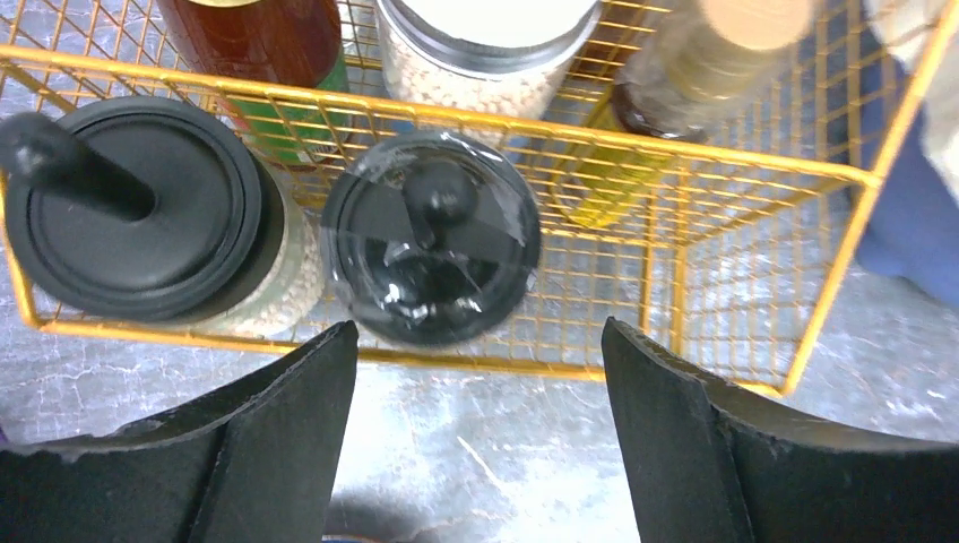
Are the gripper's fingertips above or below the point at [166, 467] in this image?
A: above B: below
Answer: A: above
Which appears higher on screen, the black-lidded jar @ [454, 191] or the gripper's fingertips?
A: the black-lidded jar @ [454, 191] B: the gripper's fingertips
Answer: A: the black-lidded jar @ [454, 191]
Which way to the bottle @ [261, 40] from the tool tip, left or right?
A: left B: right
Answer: A: left
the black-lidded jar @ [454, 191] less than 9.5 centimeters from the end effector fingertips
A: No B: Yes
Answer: B: Yes
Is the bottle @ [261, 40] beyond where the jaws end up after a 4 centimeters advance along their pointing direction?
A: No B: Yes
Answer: B: Yes
